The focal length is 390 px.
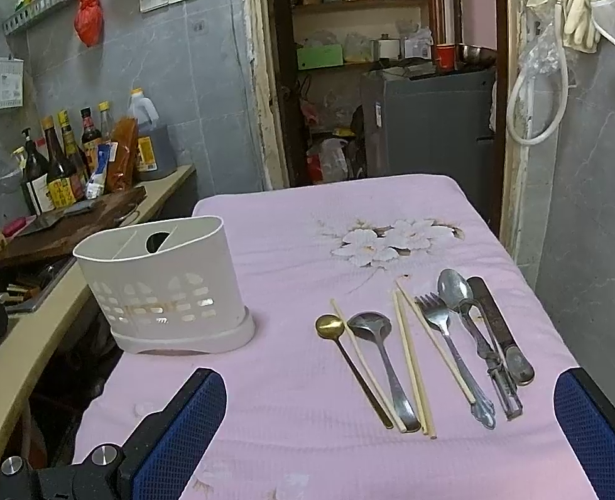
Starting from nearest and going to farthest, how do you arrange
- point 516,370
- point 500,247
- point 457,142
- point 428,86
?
point 516,370 → point 500,247 → point 428,86 → point 457,142

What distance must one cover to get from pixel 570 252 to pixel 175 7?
1.311 m

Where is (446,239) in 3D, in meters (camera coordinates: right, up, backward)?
(0.192, 0.016, -0.512)

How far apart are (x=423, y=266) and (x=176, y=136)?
83.6 cm

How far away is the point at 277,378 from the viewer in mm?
349

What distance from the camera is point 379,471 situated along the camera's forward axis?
246mm

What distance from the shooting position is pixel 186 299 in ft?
1.200

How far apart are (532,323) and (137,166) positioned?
98.4 cm

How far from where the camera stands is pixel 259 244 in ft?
1.905

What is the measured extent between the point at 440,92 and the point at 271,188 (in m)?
0.709

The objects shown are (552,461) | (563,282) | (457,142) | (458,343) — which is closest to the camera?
(552,461)

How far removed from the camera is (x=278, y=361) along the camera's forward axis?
0.368 m

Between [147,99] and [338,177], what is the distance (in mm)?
1179

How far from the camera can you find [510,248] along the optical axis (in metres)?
1.152

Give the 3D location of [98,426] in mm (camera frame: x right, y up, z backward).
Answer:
(-217, -167, -315)

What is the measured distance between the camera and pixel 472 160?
4.536 feet

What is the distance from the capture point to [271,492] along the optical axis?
24.5 cm

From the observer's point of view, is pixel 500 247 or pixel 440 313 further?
pixel 500 247

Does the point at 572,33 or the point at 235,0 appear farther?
the point at 235,0

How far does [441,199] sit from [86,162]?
98.4 centimetres

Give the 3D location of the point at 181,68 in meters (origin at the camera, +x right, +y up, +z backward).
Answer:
(-0.359, 0.480, -0.927)

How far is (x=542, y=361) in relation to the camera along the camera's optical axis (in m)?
0.296

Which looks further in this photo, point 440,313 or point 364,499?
point 440,313
